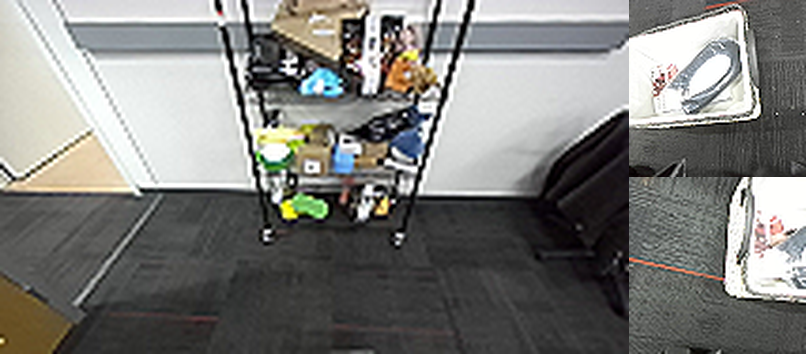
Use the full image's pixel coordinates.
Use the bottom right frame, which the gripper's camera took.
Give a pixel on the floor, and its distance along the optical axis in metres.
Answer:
(643, 301), 0.503 metres

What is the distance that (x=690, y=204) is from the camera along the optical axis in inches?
21.99

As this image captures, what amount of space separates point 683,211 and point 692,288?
0.202 m

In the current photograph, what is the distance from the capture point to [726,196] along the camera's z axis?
0.577m

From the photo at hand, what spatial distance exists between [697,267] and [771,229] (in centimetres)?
21.6

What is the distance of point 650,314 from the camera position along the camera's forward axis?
50.0cm

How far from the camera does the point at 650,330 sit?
0.494 metres

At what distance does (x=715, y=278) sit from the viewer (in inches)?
21.09

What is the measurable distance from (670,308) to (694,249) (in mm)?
160

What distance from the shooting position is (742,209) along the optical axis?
0.454 m

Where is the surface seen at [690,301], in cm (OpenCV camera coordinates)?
(-6.6, 9.1, 51.8)

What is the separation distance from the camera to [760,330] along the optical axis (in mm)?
530

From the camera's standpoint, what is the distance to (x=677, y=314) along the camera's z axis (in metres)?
0.508

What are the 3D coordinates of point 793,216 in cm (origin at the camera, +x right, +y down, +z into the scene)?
(21.1, -13.7, 54.1)

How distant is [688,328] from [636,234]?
26.3 centimetres
